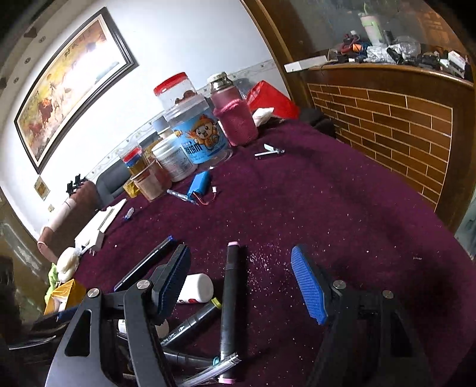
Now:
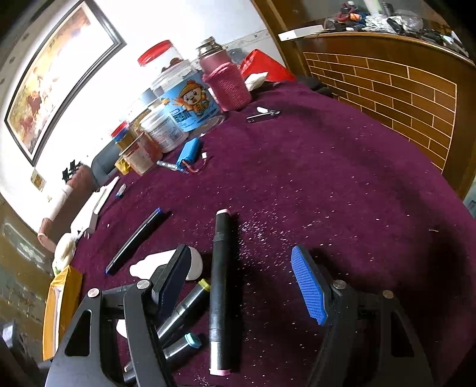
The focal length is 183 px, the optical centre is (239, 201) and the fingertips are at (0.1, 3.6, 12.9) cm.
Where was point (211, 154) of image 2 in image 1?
[221, 189]
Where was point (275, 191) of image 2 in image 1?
[279, 227]
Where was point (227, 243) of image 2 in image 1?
[236, 271]
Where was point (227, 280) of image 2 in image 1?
[236, 304]
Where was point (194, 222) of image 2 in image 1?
[204, 252]
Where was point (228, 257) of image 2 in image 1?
[237, 284]
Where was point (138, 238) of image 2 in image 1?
[149, 263]
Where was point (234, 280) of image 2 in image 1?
[242, 304]
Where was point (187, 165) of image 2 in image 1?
[198, 197]
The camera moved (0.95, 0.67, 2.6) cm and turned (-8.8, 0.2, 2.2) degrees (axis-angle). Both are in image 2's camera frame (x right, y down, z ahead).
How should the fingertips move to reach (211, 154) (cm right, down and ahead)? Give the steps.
Match in image 1: (221, 189)
Lens distortion: small
Corrected for the turn = (221, 189) rotated by (8.8, -0.2, -2.2) degrees = (219, 161)
Shift in x = 219 - 211 = 8 px, too small to triangulate
Depth by eye ≈ 29.5 cm
Right of the camera = (x - centre x) * depth / focal length = (211 - 239) * 29.5 / 183 = -4.5 cm
Down from the camera = (y - centre y) * depth / focal length = (154 - 201) * 29.5 / 183 = -7.6 cm
From the fingertips = (right, down, depth) - fingertips = (-4.5, -7.6, 29.5) - (0.1, 3.6, 12.9) = (-4.6, -11.2, 16.6) cm
Between the fingers? no
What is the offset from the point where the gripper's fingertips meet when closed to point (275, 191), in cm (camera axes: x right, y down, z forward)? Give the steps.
Match in image 1: (279, 227)
Lens distortion: small
Corrected for the turn = (279, 227) rotated by (8.8, -0.2, -2.2) degrees = (278, 197)
Shift in y = 197 - 191 = 6 px, too small to triangulate
Depth by eye ≈ 18.4 cm
Right of the camera = (x - centre x) * depth / focal length = (275 - 239) * 18.4 / 183 = 3.6 cm
Down from the camera = (y - centre y) * depth / focal length = (191 - 201) * 18.4 / 183 = -1.0 cm
From the fingertips = (right, down, depth) - fingertips = (3.6, -1.0, 18.4) - (0.1, 3.6, 12.9) = (3.5, -4.6, 5.5) cm
Between the fingers? no
